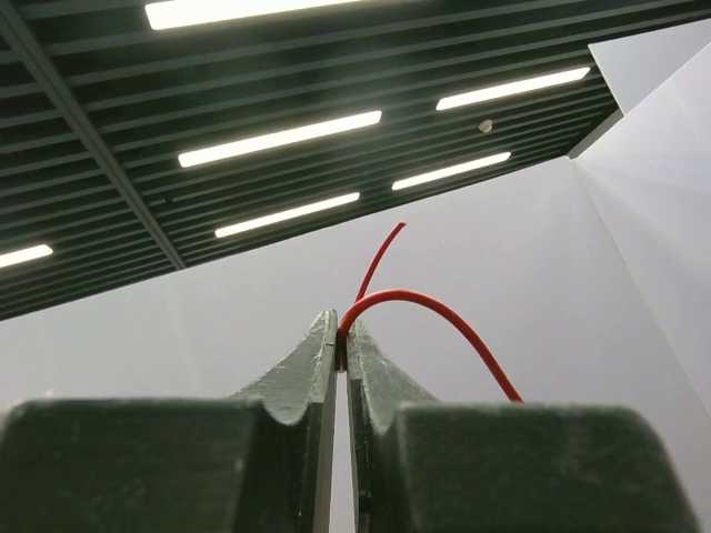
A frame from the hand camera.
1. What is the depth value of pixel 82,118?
1.71 m
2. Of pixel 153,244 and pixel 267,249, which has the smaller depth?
pixel 267,249
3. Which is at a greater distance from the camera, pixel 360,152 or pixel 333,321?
pixel 360,152
